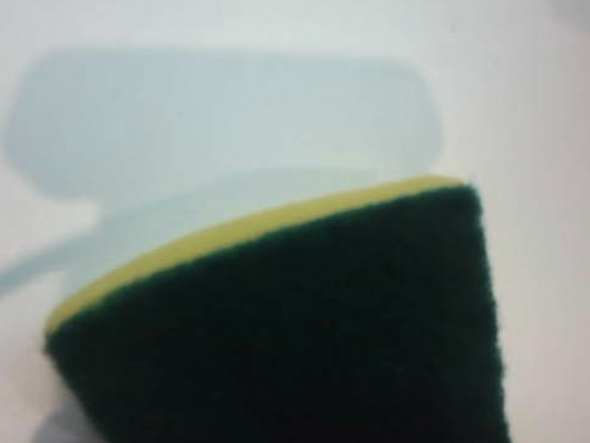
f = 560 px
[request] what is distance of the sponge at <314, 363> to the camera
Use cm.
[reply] Close to 8.2 cm.
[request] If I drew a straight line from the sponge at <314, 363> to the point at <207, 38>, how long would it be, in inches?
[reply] roughly 2.4 in
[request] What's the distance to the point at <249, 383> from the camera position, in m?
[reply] That's 0.077 m.
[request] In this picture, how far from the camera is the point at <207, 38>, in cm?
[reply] 10.4 cm.
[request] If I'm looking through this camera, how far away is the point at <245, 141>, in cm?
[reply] Roughly 10.6 cm from the viewpoint.
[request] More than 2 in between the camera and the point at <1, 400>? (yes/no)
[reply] Yes
